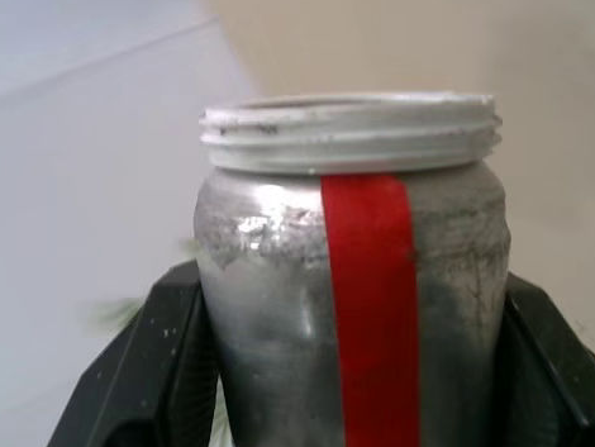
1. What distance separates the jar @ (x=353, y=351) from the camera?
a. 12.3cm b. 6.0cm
b. 6.0cm
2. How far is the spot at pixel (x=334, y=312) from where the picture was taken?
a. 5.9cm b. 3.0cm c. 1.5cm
a. 5.9cm
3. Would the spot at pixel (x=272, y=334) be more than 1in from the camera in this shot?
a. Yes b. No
a. Yes
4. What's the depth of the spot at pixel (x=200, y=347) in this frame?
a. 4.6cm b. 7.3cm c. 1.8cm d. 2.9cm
b. 7.3cm
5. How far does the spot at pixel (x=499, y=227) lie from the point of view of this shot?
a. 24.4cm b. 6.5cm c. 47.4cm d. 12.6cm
b. 6.5cm
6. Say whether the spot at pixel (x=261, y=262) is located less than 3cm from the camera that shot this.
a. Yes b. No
b. No
